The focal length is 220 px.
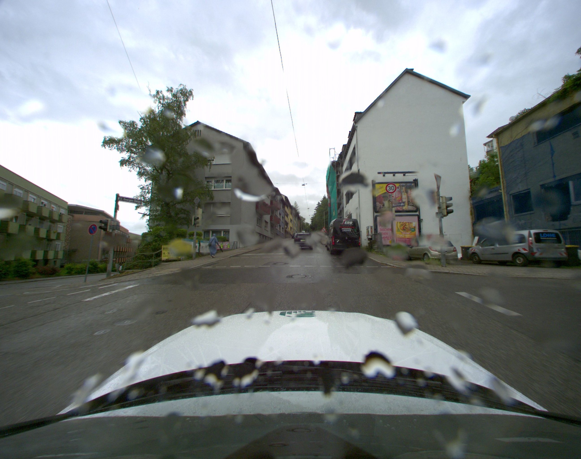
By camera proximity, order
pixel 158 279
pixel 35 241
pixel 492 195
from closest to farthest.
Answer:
1. pixel 158 279
2. pixel 492 195
3. pixel 35 241

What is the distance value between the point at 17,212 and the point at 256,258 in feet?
104

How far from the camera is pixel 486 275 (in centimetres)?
709

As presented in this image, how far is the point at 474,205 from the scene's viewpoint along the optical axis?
19.0 m

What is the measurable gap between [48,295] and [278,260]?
8460mm

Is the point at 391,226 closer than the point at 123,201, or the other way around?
the point at 123,201

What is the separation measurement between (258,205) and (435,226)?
19.6 metres

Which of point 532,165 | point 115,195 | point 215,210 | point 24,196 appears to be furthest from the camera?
point 24,196

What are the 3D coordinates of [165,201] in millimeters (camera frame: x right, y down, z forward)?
(-11938, -2429, 20095)

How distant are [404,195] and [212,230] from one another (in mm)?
19022

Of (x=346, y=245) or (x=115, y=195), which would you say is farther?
(x=346, y=245)

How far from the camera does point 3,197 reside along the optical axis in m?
20.5

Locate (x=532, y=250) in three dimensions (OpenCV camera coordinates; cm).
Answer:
(1128, 105, 1029)

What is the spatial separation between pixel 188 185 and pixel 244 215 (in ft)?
20.4

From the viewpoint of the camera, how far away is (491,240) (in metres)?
11.3

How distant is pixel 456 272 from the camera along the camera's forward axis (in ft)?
25.1

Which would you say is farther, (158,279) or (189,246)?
(189,246)

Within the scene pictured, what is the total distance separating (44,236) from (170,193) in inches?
954

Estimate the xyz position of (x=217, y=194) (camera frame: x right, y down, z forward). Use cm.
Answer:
(-814, -352, 2287)

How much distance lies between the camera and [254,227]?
27.5 meters

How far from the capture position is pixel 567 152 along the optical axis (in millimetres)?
12109

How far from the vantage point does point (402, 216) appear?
64.2ft

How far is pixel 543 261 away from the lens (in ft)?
35.1
